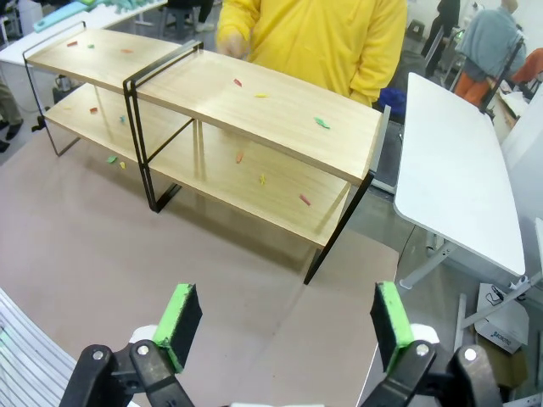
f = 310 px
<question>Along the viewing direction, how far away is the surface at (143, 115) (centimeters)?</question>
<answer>Around 71.1 cm</answer>
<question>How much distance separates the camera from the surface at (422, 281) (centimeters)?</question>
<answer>Around 156.7 cm</answer>
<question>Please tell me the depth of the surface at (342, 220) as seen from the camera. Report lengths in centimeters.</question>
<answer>Around 45.6 cm</answer>
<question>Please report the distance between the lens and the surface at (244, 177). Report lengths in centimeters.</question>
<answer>Around 63.1 cm</answer>
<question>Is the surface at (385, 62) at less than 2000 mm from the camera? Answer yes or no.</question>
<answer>Yes</answer>
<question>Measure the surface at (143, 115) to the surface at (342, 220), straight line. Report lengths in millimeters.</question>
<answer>Around 566 mm</answer>
